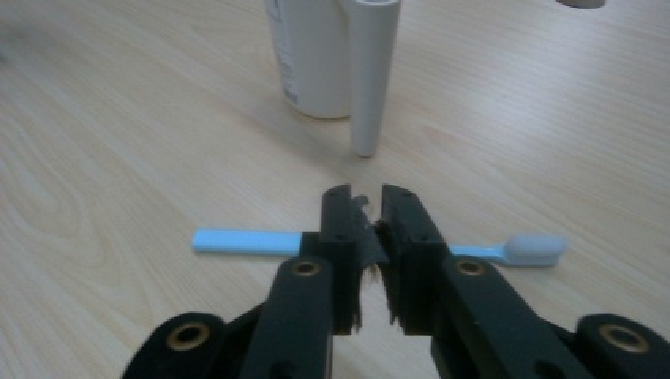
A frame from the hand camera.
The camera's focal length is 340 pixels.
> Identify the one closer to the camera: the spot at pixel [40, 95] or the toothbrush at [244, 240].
The toothbrush at [244, 240] is closer to the camera.
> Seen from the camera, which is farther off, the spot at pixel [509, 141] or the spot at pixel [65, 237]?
The spot at pixel [509, 141] lies farther out.
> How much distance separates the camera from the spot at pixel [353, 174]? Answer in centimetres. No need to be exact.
Close to 21 centimeters.
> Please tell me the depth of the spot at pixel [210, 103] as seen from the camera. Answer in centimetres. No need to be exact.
26 centimeters, roughly.
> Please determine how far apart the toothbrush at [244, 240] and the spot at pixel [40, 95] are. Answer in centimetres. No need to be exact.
They're about 23 centimeters apart.
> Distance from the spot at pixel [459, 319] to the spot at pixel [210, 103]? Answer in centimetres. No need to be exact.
~24 centimeters
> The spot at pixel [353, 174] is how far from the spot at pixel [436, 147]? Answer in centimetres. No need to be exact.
Somewhere around 6 centimeters.
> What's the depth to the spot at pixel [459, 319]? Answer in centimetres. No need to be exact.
The spot at pixel [459, 319] sits about 6 centimeters away.
